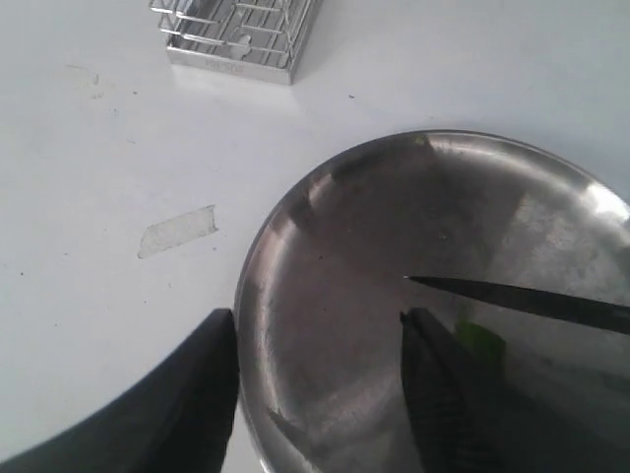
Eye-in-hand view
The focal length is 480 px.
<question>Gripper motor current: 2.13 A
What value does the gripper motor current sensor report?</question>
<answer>2.13 A</answer>
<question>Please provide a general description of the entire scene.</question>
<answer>A large, round, shallow metal vessel rests on a worn white surface, with a green item and a dark, pointed, blade-like object over it. Part of a metal wire rack is visible at the top, and two dark gripper fingers extend into view from the bottom.</answer>
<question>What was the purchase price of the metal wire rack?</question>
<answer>The photo cannot show that.</answer>
<question>Find the distance between the knife at column 522, row 299 and the camera. Answer in a sentence.</question>
<answer>The camera is separated from the knife at column 522, row 299 by 28.0cm.</answer>
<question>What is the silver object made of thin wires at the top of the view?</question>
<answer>A metal wire rack or basket.</answer>
